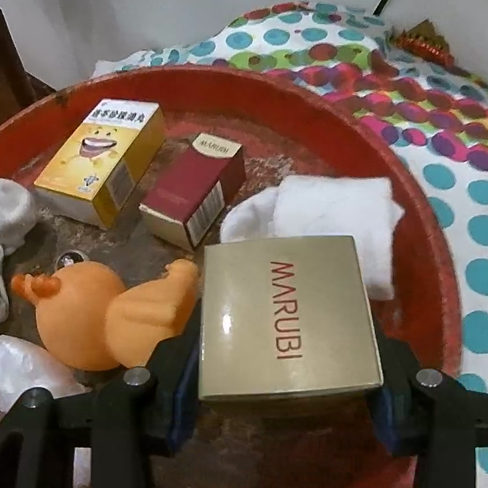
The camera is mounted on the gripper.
1. what's the real distance the gold MARUBI box located at (286, 320) to the round red tray located at (441, 276)
8.7 centimeters
2. Depth to the round red tray, please.
13.9 centimeters
3. How wide does the hand have to open to take the gold MARUBI box?
4.2 centimeters
4. I'd like the distance from the camera to the gold MARUBI box.
8.2 centimeters
